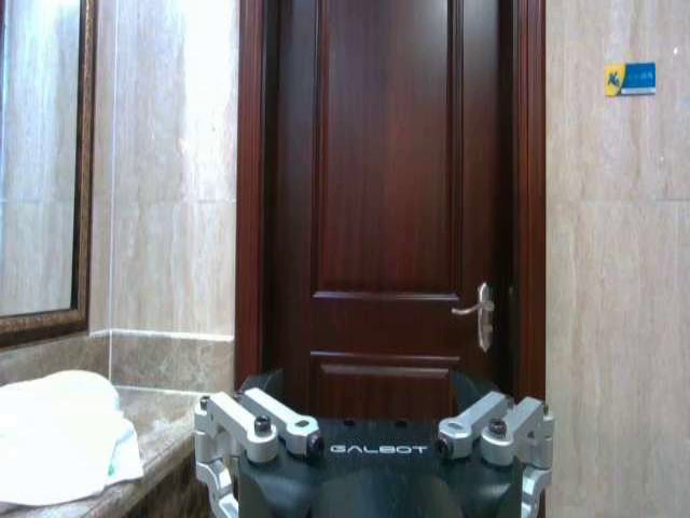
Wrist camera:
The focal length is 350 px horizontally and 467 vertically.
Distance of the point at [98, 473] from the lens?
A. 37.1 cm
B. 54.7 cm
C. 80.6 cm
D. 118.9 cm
B
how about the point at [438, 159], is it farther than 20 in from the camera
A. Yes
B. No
A
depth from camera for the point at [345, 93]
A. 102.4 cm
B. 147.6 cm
A
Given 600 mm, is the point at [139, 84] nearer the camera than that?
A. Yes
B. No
B
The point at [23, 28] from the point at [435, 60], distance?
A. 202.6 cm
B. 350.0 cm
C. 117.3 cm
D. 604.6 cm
C
